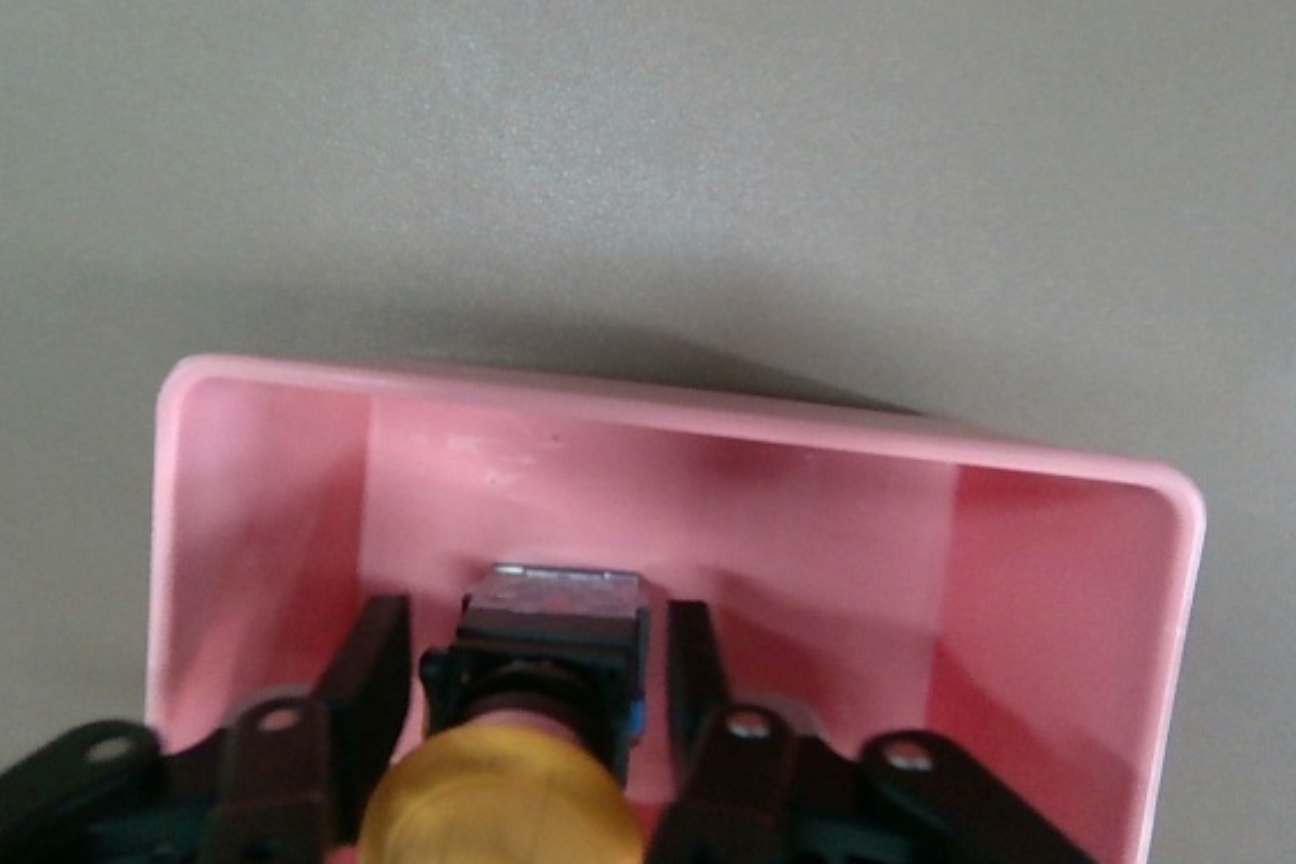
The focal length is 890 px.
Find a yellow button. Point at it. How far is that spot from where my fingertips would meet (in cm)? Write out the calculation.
Where the fingertips would meet: pixel (542, 651), depth ≈ 16.4 cm
Yellow button: pixel (486, 800), depth ≈ 11.4 cm
Ahead = object depth − fingertip depth = 11.4 − 16.4 = -5.0 cm
Right of the fingertips ≈ -0.4 cm
Down from the fingertips ≈ 0.1 cm
Straight-line distance = √(ahead² + right² + down²) = √((-5.0)² + (-0.4)² + 0.1²) = 5.0 cm
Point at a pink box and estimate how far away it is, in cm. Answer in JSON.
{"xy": [904, 571], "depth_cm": 19.0}
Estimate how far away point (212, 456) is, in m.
0.133
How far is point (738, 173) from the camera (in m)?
0.187
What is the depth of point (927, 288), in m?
0.186
